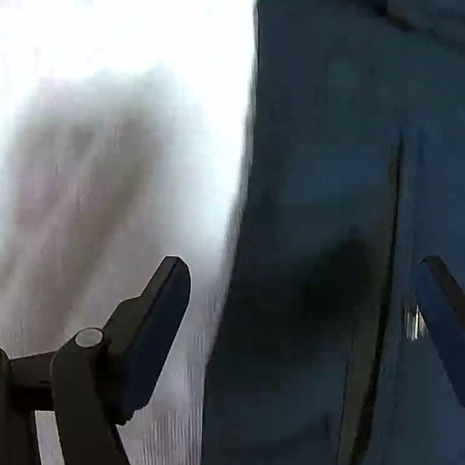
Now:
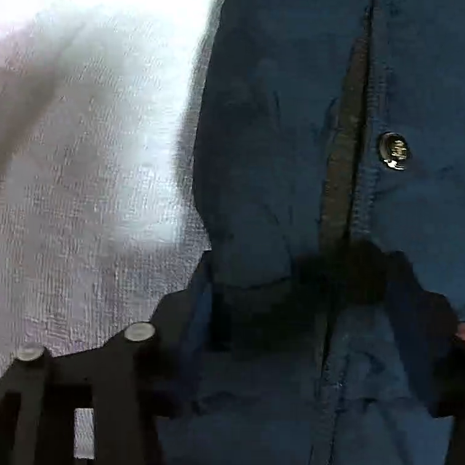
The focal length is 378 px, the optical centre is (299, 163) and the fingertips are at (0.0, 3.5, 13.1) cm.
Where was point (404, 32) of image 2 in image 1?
[435, 167]
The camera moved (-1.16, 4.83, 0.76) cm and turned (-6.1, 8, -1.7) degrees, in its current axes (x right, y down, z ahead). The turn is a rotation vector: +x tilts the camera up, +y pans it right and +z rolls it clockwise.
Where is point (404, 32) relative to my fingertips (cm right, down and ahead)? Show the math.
In image 1: (435, 167)
Lens distortion: too large to triangulate
Estimated depth ≈ 19.0 cm
Right of the camera ≈ 5.7 cm
Down from the camera ≈ -7.1 cm
Offset = (right, down, depth) - fingertips = (5.7, -7.1, 19.0) - (0.0, 3.5, 13.1) = (5.7, -10.6, 5.9) cm
Between the fingers? no
